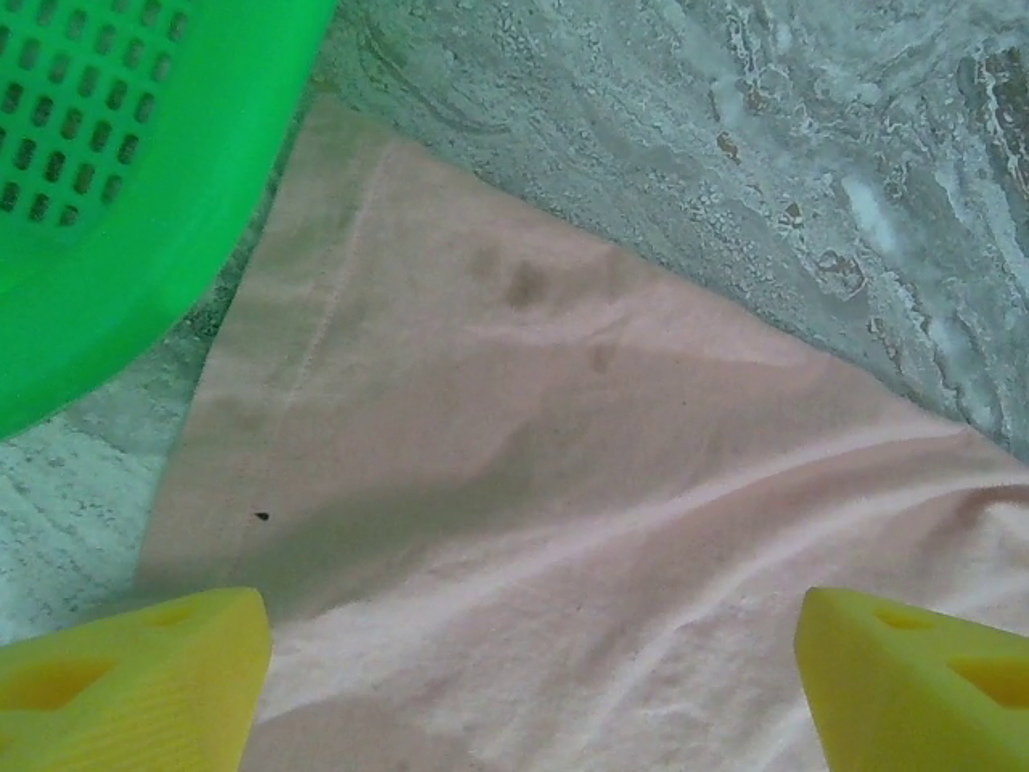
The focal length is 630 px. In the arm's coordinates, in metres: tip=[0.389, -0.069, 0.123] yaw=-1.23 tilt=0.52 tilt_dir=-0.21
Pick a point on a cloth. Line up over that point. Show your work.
Cloth: pixel (534, 494)
Spot straight below the gripper: (433, 499)
Gap right in the image ≈ 0.033 m
Gap up in the image ≈ 0.000 m
Image right, in the arm's axes = (cos(yaw), sin(yaw)) = (cos(-1.23), sin(-1.23)) = (0.334, -0.942)
Image up, in the arm's axes = (-sin(yaw), cos(yaw)) = (0.942, 0.334)
Move = gap right × image right + gap up × image up = 0.033 × (0.334, -0.942) + 0.000 × (0.942, 0.334) = (0.011, -0.031) m
Goal = tip + move = (0.389, -0.069) + (0.011, -0.031) = (0.400, -0.100) m
Distance to move = √(0.011² + (-0.031)²) = 0.033 m
Lined up to begin with (within 0.02 m)? 0.033 ≥ 0.02, so no
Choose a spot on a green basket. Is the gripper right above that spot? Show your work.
Green basket: pixel (137, 103)
Spot straight below the gripper: (433, 499)
Gap right in the image ≈ -0.077 m
Gap up in the image ≈ 0.110 m
Image right, in the arm's axes = (cos(yaw), sin(yaw)) = (cos(-1.23), sin(-1.23)) = (0.334, -0.942)
Image up, in the arm's axes = (-sin(yaw), cos(yaw)) = (0.942, 0.334)
Move = gap right × image right + gap up × image up = -0.077 × (0.334, -0.942) + 0.110 × (0.942, 0.334) = (0.078, 0.109) m
Goal = tip + move = (0.389, -0.069) + (0.078, 0.109) = (0.467, 0.040) m
Distance to move = √(0.078² + 0.109²) = 0.134 m
Lined up (within 0.02 m)? 0.134 ≥ 0.02, so no
